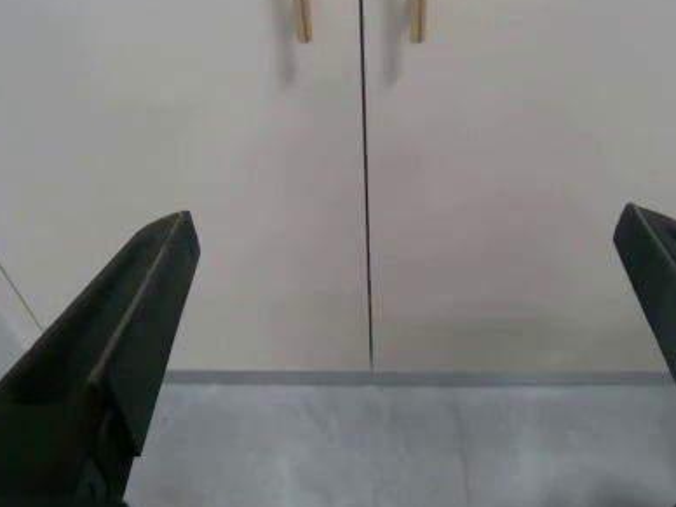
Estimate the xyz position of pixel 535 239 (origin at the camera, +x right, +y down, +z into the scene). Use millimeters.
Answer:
(174, -12, 488)

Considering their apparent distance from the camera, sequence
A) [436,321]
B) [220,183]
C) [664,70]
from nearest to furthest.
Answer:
[664,70] → [220,183] → [436,321]

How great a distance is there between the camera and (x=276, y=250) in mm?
502

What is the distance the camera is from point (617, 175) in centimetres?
44.0

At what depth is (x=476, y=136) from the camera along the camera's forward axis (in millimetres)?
418

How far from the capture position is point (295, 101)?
40.4 centimetres

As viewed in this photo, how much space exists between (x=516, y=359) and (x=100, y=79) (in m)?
0.478

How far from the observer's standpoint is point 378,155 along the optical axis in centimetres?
43.2

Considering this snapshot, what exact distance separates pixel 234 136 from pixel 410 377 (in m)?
0.418

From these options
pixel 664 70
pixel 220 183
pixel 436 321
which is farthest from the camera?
pixel 436 321

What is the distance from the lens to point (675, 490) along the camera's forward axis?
638mm

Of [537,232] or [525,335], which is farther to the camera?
[525,335]

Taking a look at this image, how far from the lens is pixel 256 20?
36.5 cm

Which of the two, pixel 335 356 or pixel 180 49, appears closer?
pixel 180 49

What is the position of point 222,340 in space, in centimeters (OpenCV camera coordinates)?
(-11.8, 9.0, 59.2)

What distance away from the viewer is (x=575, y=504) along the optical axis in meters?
0.632

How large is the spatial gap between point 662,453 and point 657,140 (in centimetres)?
43.5

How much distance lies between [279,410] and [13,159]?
42.1 centimetres

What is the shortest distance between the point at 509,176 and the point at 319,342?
0.859ft

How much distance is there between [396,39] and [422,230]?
0.169 m

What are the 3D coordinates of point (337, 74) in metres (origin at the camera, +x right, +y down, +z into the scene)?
(0.000, -0.123, 0.388)

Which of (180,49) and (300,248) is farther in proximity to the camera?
(300,248)

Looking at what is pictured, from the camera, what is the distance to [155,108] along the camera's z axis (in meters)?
0.412
